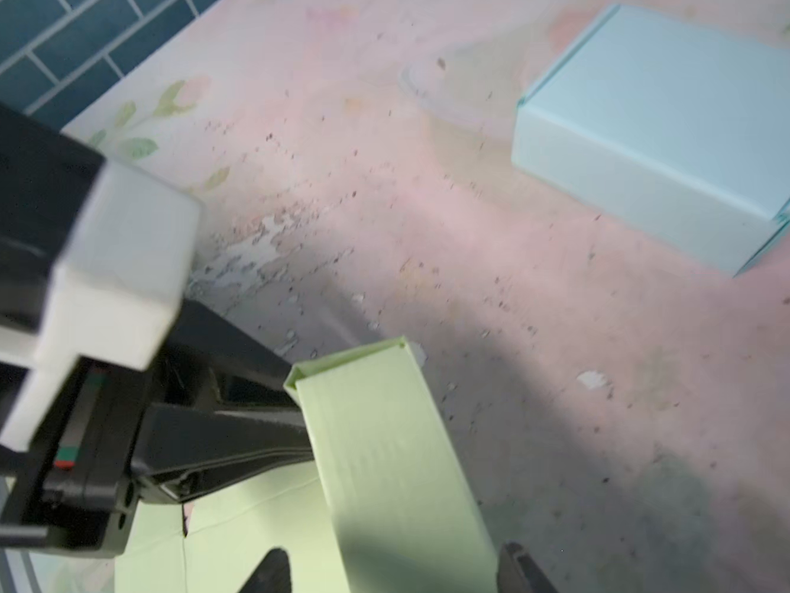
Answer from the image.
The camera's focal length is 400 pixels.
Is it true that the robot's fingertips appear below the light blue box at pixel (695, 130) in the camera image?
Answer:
Yes
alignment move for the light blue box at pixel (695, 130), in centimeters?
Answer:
Right: 16.6 centimeters and up: 8.4 centimeters
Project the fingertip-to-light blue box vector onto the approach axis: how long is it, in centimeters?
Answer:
Around 17.3 centimeters
